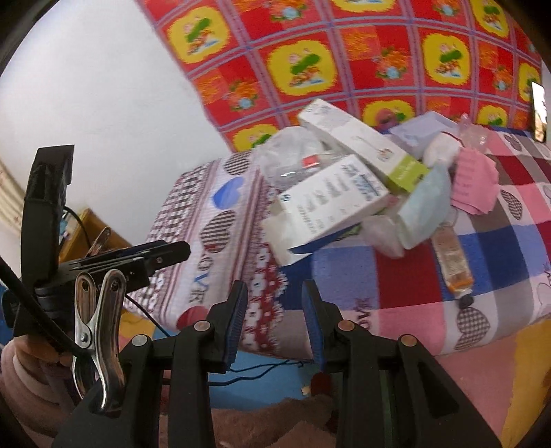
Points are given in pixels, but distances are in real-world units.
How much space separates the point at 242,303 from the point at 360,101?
40.5 centimetres

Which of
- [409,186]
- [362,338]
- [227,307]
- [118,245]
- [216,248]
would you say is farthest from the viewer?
[118,245]

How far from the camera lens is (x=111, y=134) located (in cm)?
44.2

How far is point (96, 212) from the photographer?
0.85 metres

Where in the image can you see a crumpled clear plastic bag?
(289, 155)

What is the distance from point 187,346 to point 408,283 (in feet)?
0.70

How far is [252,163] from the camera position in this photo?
0.42 meters

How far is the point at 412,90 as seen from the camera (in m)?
0.27

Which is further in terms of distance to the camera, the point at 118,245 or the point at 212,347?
the point at 118,245

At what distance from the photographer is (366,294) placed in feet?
0.67

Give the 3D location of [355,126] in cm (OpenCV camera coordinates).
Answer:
(11.1, -14.7, 25.7)

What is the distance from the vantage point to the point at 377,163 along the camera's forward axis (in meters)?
0.24

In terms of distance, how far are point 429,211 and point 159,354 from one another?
0.822 feet

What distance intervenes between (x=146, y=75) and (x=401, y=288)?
59.0 cm

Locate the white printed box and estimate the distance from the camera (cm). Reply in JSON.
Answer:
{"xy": [327, 206], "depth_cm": 23.5}

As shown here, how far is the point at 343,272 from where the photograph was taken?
0.23 meters

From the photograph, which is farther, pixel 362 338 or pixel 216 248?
pixel 216 248

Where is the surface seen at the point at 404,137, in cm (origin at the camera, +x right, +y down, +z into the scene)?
(21.0, -15.4, 27.8)

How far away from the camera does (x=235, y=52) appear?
0.885ft
